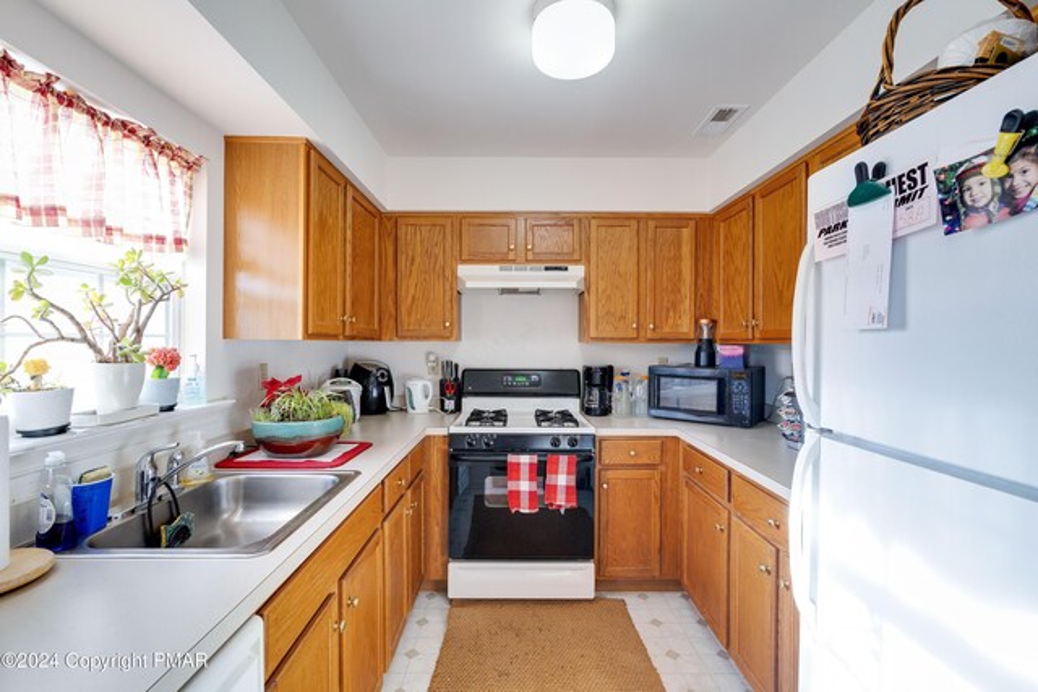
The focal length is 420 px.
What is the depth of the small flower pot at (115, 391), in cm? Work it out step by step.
Opposite edges: (93, 383), (144, 383)
True span ≈ 15.0 cm
Apparent span = 144 - 93 = 51 px
Distance = focal length * true span / apparent span = 420 * 15.0 / 51 = 123.5 cm
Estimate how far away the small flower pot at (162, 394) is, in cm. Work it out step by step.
Opposite edges: (141, 393), (179, 393)
True span ≈ 12.5 cm
Apparent span = 179 - 141 = 38 px
Distance = focal length * true span / apparent span = 420 * 12.5 / 38 = 138.2 cm
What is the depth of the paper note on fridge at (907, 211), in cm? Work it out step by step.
Opposite edges: (814, 234), (936, 192)
True span ≈ 23.1 cm
Apparent span = sqrt((936 - 814)^2 + (234 - 192)^2) = 129 px
Distance = focal length * true span / apparent span = 420 * 23.1 / 129 = 75.2 cm
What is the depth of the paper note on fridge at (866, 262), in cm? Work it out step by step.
Opposite edges: (872, 200), (867, 330)
True span ≈ 25.7 cm
Apparent span = sqrt((872 - 867)^2 + (330 - 200)^2) = 130 px
Distance = focal length * true span / apparent span = 420 * 25.7 / 130 = 83.0 cm
